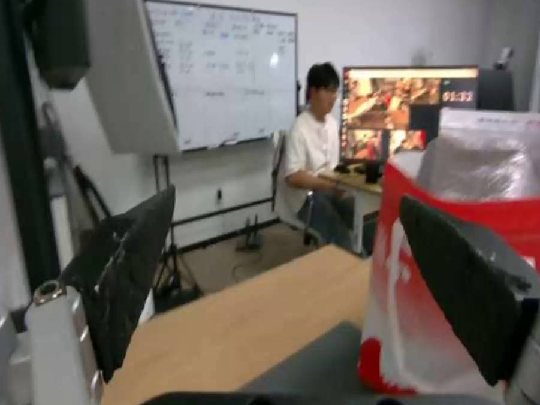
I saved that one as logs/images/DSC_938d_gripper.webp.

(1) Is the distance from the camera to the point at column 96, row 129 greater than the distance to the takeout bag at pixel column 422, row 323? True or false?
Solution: True
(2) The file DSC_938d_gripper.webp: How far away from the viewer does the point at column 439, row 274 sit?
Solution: 10cm
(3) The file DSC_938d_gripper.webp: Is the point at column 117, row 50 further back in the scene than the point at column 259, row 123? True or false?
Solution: False
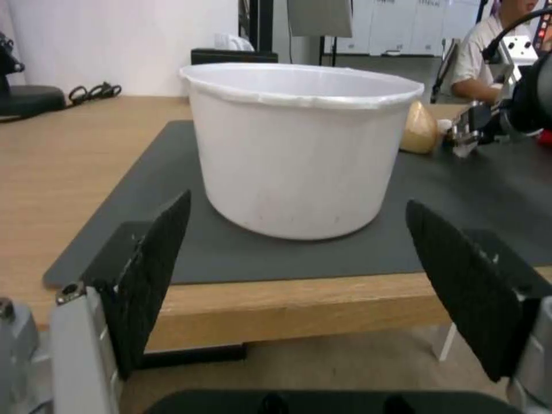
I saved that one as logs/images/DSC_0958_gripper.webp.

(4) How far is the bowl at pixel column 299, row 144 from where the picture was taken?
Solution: 20cm
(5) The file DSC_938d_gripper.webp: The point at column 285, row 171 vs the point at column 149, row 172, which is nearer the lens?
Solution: The point at column 285, row 171
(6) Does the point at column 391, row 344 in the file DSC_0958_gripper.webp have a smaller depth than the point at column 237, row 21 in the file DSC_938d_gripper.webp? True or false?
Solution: True
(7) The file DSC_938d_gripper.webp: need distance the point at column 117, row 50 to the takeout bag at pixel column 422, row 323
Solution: 144cm
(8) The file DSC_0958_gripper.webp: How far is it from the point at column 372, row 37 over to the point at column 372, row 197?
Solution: 286cm
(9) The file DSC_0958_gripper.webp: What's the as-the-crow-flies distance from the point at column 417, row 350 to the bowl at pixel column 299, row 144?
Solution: 128cm
